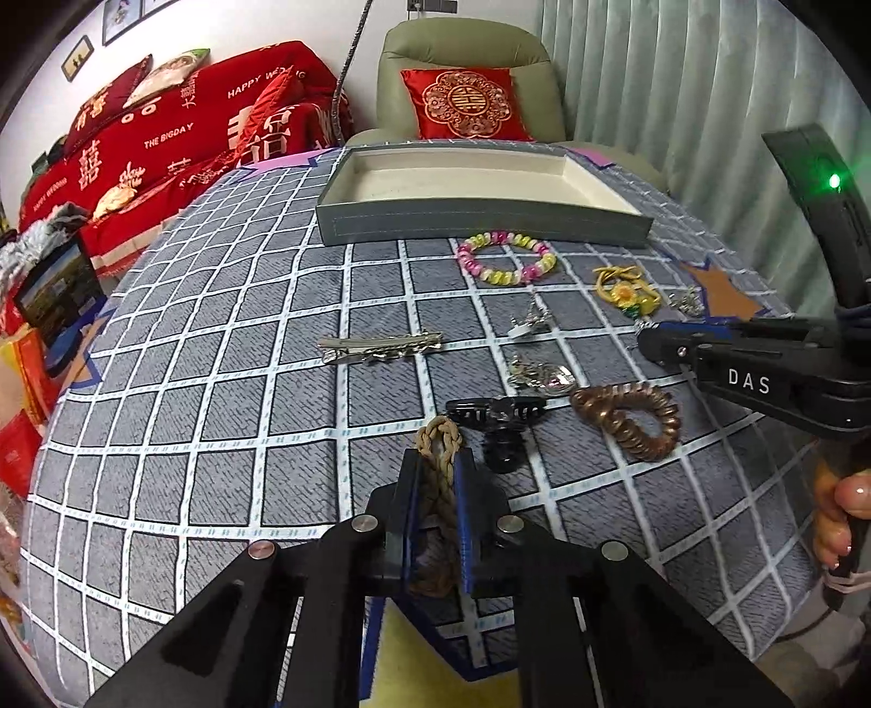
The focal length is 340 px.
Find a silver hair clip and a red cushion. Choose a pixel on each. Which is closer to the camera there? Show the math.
Silver hair clip: pixel (388, 347), depth: about 16.9 cm
Red cushion: pixel (455, 102), depth: about 86.9 cm
Depths: 16.9 < 86.9
Closer to the camera: silver hair clip
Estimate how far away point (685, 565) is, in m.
0.098
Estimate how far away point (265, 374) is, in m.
0.160
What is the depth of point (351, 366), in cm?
16.4
